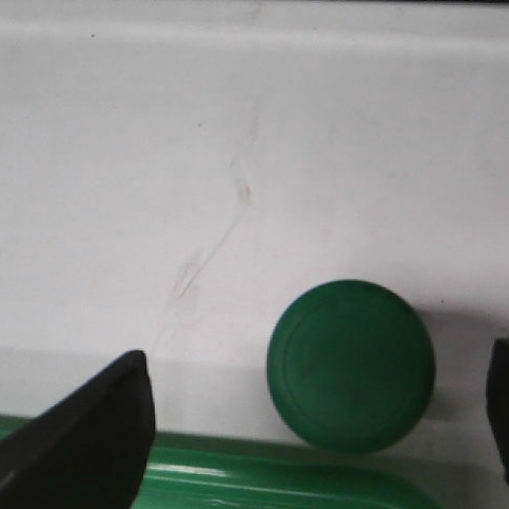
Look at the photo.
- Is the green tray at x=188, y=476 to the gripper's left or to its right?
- Confirmed: left.
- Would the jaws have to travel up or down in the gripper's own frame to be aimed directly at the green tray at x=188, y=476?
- Go down.
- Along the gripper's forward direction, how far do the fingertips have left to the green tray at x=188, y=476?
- The green tray at x=188, y=476 is 0.8 in ahead.
